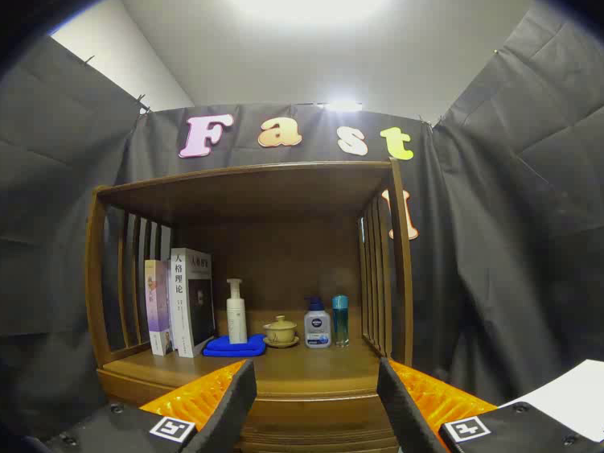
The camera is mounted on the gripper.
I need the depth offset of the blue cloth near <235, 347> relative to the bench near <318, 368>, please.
It's 8.7cm deeper.

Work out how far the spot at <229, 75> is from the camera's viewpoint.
Estimated at 267.1cm.

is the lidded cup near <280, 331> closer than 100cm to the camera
Yes.

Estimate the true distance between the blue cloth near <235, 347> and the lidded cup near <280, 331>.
It comes to 11.5cm.

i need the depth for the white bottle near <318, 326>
About 55.8cm.

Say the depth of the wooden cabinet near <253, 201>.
55.0cm from the camera.

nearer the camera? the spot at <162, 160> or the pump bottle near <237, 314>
It's the pump bottle near <237, 314>.

